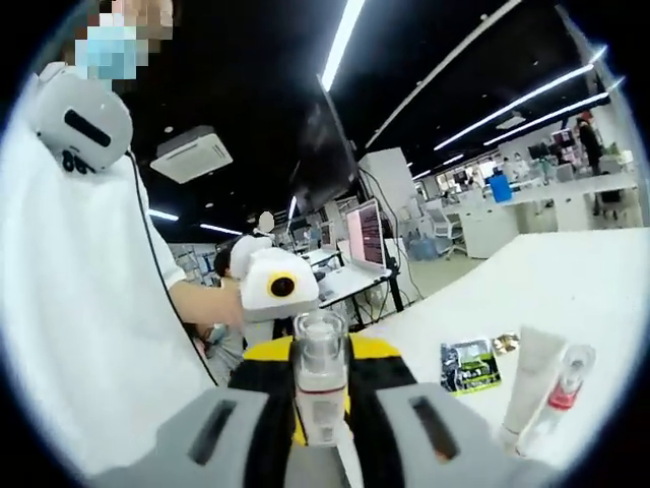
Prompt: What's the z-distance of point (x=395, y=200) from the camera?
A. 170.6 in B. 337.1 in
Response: A. 170.6 in

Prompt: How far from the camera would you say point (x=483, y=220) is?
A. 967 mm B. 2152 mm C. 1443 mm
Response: B. 2152 mm

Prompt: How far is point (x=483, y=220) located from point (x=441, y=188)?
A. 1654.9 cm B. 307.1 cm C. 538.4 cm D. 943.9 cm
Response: B. 307.1 cm

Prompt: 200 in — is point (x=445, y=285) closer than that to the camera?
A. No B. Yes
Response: B. Yes

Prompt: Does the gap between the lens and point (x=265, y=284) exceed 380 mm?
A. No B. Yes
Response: A. No

